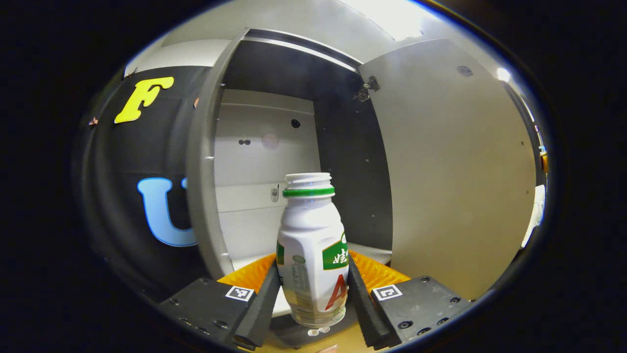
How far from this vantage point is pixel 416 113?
250 millimetres

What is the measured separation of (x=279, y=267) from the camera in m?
0.101

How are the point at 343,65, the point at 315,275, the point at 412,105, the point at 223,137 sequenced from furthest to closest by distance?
1. the point at 223,137
2. the point at 343,65
3. the point at 412,105
4. the point at 315,275

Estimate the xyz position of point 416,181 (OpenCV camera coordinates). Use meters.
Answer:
(0.214, 0.007, 0.273)

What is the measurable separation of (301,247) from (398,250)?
0.337 metres

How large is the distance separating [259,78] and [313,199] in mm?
494

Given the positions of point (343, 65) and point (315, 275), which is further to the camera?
point (343, 65)

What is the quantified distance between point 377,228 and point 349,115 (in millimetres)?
375

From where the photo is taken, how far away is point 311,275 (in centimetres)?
8.7

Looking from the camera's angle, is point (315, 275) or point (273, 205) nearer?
point (315, 275)

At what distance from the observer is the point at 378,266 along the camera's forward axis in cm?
9.5

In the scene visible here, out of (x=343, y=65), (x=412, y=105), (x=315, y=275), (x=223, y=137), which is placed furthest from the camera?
(x=223, y=137)

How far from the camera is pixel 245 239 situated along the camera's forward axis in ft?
1.286

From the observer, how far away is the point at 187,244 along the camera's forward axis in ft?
1.278

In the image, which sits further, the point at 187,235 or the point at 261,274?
the point at 187,235

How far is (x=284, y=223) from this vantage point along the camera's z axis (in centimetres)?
10.5

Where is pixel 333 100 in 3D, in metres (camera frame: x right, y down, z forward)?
(0.072, -0.307, 0.479)

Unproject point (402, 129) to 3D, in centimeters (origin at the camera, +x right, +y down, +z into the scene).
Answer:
(19.7, -12.0, 28.6)

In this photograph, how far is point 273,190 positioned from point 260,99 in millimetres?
366

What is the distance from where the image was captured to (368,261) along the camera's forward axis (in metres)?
0.107

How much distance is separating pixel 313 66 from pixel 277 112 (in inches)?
8.99

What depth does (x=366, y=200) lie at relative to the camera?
40.6 centimetres

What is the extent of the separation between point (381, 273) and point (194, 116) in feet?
0.754
